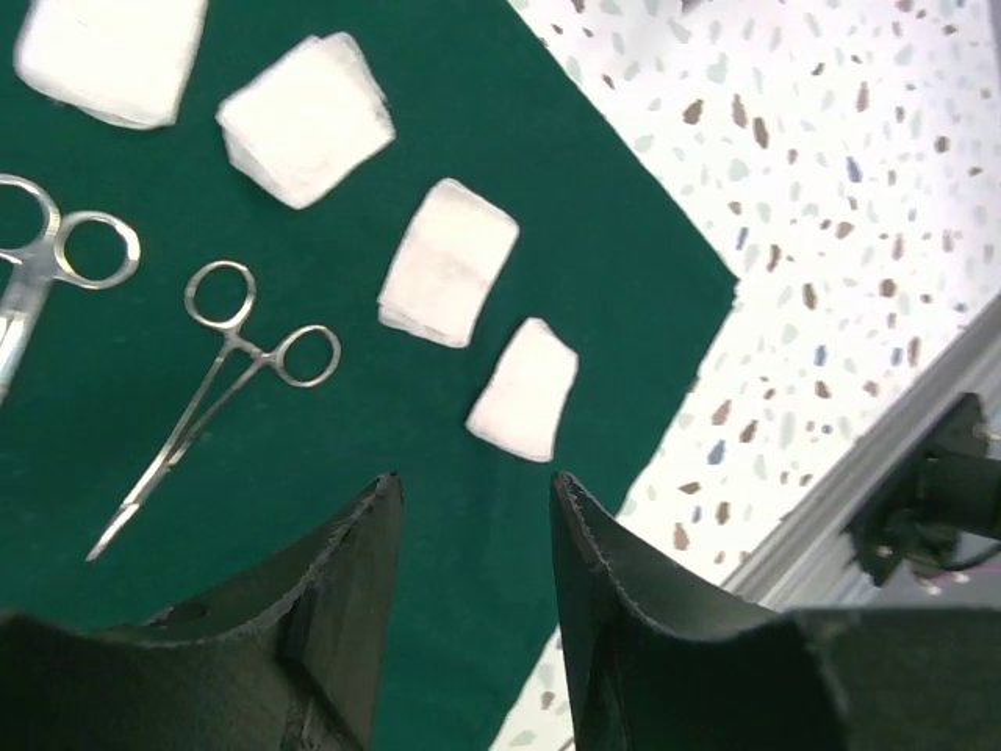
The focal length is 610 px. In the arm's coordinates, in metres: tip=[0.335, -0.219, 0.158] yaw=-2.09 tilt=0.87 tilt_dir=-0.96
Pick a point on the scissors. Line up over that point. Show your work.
Scissors: pixel (39, 262)
Where the gripper would land: (342, 412)
Gap right in the picture ≈ -0.108 m
Gap up in the picture ≈ 0.060 m
Picture right, in the arm's axes = (cos(yaw), sin(yaw)) = (cos(-2.09), sin(-2.09)) = (-0.496, -0.868)
Picture up, in the arm's axes = (-sin(yaw), cos(yaw)) = (0.868, -0.496)
Move = gap right · picture right + gap up · picture up = -0.108 · (-0.496, -0.868) + 0.060 · (0.868, -0.496) = (0.106, 0.064) m
Target = tip + move = (0.335, -0.219) + (0.106, 0.064) = (0.441, -0.155) m
Distance to move = √(0.106² + 0.064²) = 0.124 m
Lined up already (within 0.02 m)? 0.124 ≥ 0.02, so no
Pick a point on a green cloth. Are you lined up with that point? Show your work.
Green cloth: pixel (610, 265)
Where the gripper would land: (342, 412)
Gap right in the picture ≈ 0.149 m
Gap up in the picture ≈ 0.075 m
Picture right, in the arm's axes = (cos(yaw), sin(yaw)) = (cos(-2.09), sin(-2.09)) = (-0.496, -0.868)
Picture up, in the arm's axes = (-sin(yaw), cos(yaw)) = (0.868, -0.496)
Move = gap right · picture right + gap up · picture up = 0.149 · (-0.496, -0.868) + 0.075 · (0.868, -0.496) = (-0.009, -0.167) m
Target = tip + move = (0.335, -0.219) + (-0.009, -0.167) = (0.326, -0.386) m
Distance to move = √((-0.009)² + (-0.167)²) = 0.167 m
Lined up (within 0.02 m)? 0.167 ≥ 0.02, so no
